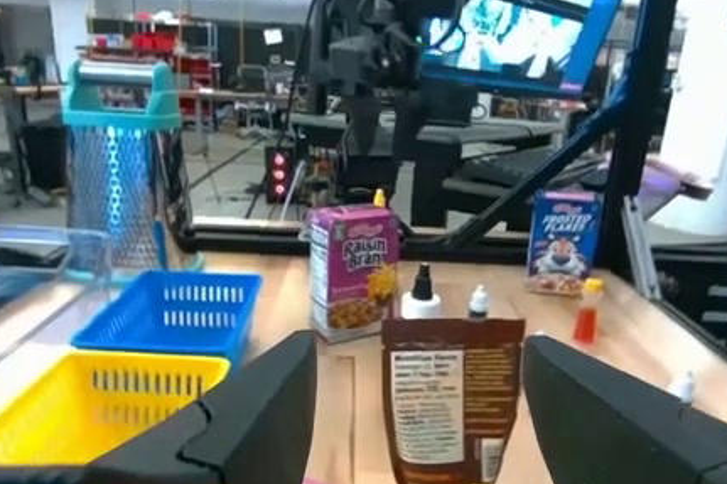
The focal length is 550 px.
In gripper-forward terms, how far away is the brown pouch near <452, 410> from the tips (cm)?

15.5

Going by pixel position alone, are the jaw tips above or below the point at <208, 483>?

above

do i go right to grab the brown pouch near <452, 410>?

yes

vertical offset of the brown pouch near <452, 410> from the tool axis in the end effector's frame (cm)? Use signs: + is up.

-12.3

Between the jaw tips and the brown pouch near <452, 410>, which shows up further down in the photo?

the brown pouch near <452, 410>

